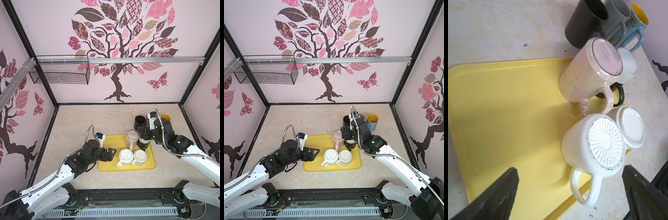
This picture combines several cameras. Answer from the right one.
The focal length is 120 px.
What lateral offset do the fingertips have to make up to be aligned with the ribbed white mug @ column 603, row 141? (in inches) Right 2.1 in.
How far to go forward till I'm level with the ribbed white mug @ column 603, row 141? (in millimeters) About 86 mm.
